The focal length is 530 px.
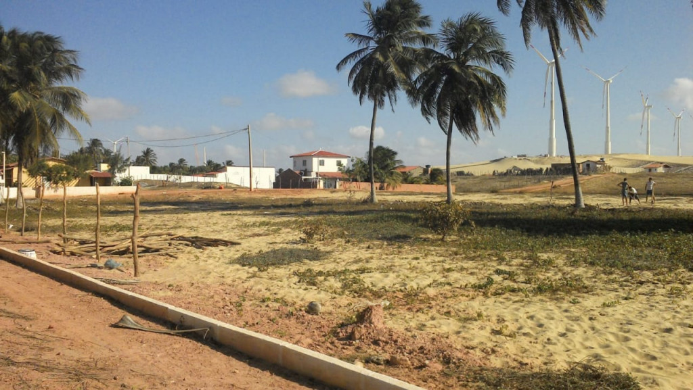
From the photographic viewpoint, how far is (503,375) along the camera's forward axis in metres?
5.05

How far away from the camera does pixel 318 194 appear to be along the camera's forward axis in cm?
4844

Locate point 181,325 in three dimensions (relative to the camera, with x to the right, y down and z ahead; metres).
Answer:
(-2.11, 1.67, 6.81)

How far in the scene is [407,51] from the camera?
3106 centimetres

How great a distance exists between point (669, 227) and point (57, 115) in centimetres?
2784

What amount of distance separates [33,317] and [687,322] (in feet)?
28.2

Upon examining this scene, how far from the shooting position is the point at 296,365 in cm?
534

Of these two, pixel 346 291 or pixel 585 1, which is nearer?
pixel 346 291

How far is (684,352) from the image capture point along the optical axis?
5.72 metres

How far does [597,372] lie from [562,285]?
4295 millimetres

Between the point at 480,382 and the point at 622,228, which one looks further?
the point at 622,228

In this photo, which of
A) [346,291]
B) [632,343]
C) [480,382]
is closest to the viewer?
[480,382]

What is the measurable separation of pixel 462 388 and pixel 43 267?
9.49 meters

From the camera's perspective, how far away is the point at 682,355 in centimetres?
565

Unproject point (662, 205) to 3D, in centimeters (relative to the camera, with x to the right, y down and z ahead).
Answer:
(1598, 51, 2698)

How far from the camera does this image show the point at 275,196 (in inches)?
1786

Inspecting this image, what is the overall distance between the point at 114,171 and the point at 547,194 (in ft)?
185

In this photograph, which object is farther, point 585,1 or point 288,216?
point 288,216

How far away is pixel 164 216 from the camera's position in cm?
2550

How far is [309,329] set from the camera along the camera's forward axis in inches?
266

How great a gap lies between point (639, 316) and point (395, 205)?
74.4 ft

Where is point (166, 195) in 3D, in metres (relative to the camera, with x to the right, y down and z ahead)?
(-15.84, 0.06, 46.81)

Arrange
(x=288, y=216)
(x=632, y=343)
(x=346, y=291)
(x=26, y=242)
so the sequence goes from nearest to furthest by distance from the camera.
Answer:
(x=632, y=343) → (x=346, y=291) → (x=26, y=242) → (x=288, y=216)
